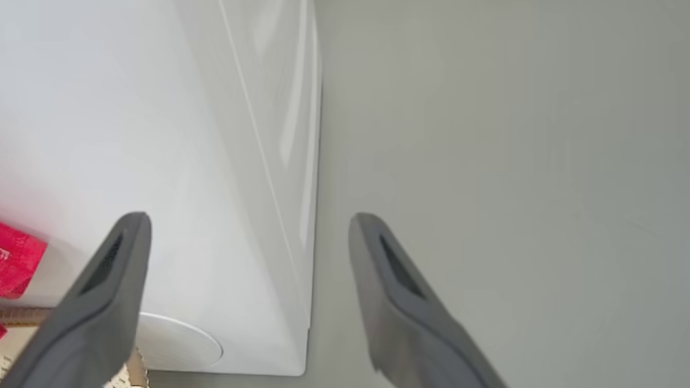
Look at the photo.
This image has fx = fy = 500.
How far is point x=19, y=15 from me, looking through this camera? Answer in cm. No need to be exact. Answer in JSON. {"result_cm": 15}
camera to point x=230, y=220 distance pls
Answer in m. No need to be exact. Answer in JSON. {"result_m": 0.23}
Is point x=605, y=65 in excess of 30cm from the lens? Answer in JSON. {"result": true}
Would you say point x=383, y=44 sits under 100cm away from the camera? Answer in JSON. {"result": true}
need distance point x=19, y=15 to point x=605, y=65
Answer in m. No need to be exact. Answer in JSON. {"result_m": 0.61}
